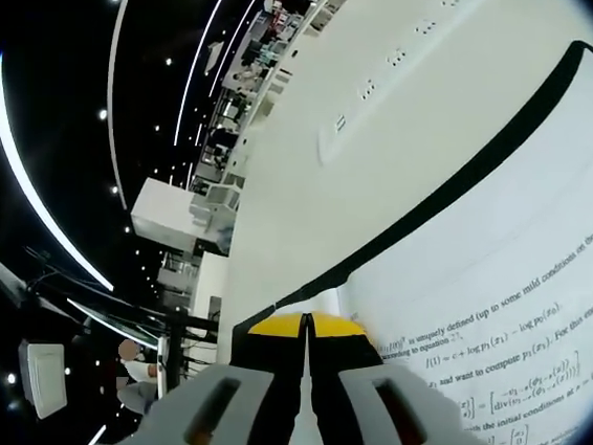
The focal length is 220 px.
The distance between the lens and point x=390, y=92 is 13.4 cm.
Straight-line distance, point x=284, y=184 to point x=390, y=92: 19.5 cm.
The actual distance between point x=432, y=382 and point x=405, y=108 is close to 14.6 cm.
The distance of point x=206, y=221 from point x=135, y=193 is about 188.6 cm.
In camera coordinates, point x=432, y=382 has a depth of 4.8 cm.
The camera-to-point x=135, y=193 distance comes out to 375.8 cm.
